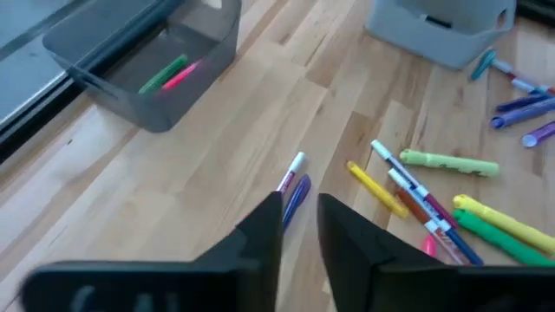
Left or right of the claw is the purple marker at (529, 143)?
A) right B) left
A
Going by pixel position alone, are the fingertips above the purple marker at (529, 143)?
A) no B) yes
A
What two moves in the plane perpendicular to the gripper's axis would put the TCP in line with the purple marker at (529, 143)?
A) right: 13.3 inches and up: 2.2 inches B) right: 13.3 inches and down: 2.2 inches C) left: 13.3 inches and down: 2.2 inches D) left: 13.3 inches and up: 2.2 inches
B
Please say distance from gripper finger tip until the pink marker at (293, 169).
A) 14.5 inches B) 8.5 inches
B
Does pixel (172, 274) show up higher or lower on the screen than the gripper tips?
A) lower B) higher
A
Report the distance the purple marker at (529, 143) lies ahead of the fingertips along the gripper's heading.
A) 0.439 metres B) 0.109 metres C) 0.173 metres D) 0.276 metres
D
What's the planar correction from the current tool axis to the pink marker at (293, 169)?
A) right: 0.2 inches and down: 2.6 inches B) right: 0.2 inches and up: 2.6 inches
A
